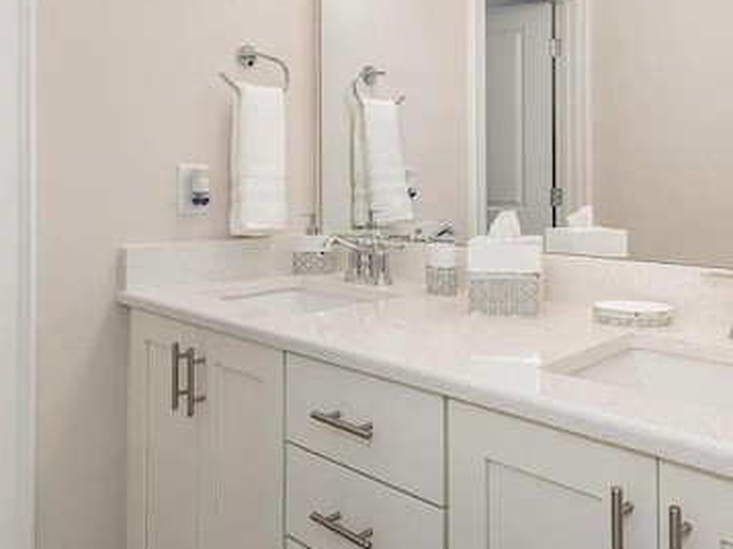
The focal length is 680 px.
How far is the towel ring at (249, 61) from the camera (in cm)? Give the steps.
Opposite edges: (219, 74), (290, 83)
Actual span ~ 18.7 cm
Apparent span = sqrt((290 - 219)**2 + (83 - 74)**2) = 72 px
Distance from the camera = focal length * actual span / apparent span = 680 * 18.7 / 72 = 176.6 cm
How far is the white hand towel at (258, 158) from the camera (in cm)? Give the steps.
Opposite edges: (259, 84), (258, 236)
Actual span ~ 38.0 cm
Apparent span = sqrt((259 - 258)**2 + (236 - 84)**2) = 152 px
Distance from the camera = focal length * actual span / apparent span = 680 * 38.0 / 152 = 170.0 cm
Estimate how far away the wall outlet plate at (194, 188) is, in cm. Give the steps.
Opposite edges: (194, 163), (194, 213)
Actual span ~ 12.2 cm
Apparent span = 213 - 163 = 50 px
Distance from the camera = focal length * actual span / apparent span = 680 * 12.2 / 50 = 165.9 cm
